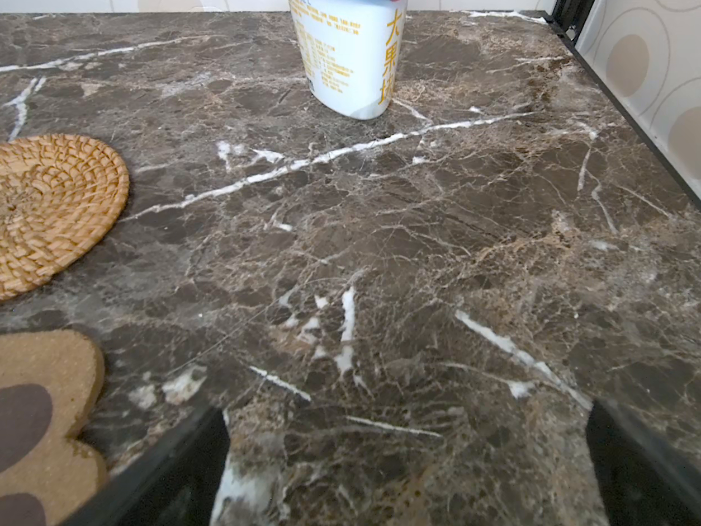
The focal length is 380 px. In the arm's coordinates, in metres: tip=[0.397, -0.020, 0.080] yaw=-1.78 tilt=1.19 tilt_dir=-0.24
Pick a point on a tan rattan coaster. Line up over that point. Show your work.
Tan rattan coaster: pixel (8, 213)
Going straight down, the gripper lands at: (394, 472)
Gap right in the image ≈ -0.204 m
Gap up in the image ≈ 0.101 m
Image right, in the arm's axes = (cos(yaw), sin(yaw)) = (cos(-1.78), sin(-1.78)) = (-0.208, -0.978)
Image up, in the arm's axes = (-sin(yaw), cos(yaw)) = (0.978, -0.208)
Move = gap right × image right + gap up × image up = -0.204 × (-0.208, -0.978) + 0.101 × (0.978, -0.208) = (0.141, 0.179) m
New position = tip + move = (0.397, -0.020) + (0.141, 0.179) = (0.538, 0.159) m
Distance to move = √(0.141² + 0.179²) = 0.228 m
Lined up before moving (within 0.02 m)? 0.228 ≥ 0.02, so no
